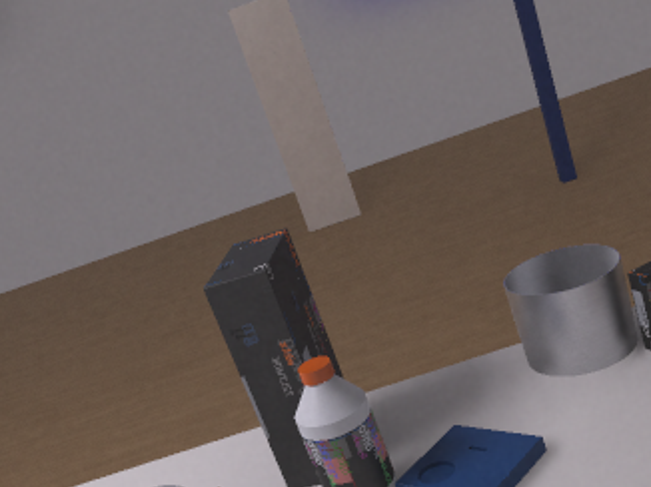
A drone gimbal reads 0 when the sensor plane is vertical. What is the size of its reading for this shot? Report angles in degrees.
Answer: 15 deg
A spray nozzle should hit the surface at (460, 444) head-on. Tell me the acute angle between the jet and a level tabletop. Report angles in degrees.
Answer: 90 deg
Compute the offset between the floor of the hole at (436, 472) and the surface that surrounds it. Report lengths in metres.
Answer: 0.005 meters
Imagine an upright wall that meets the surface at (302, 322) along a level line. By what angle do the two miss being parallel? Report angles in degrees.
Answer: 0 deg
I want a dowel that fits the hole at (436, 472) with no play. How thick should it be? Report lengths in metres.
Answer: 0.035 meters
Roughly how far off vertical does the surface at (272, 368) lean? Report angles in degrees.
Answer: 0 deg
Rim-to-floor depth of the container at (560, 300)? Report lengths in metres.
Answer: 0.087 meters
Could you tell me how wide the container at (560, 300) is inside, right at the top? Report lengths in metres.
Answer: 0.118 meters
